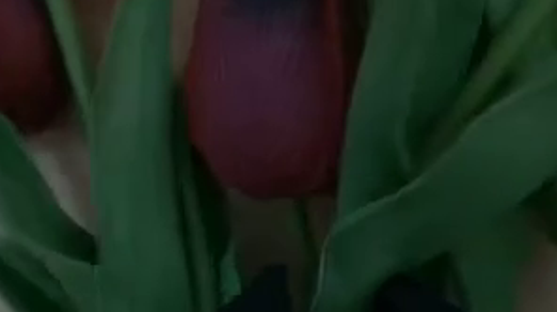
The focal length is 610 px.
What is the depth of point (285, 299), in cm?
9.0
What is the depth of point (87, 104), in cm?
11.2
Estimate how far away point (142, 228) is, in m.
0.107
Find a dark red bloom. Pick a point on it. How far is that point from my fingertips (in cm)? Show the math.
Where the fingertips would meet: at (336, 289), depth ≈ 10.9 cm
Dark red bloom: at (270, 59), depth ≈ 9.9 cm
Ahead = object depth - fingertip depth = 9.9 - 10.9 = -1.0 cm
Right of the fingertips ≈ -1.2 cm
Down from the fingertips ≈ -3.9 cm
Total distance = √(ahead² + right² + down²) = √((-1.0)² + (-1.2)² + (-3.9)²) = 4.2 cm
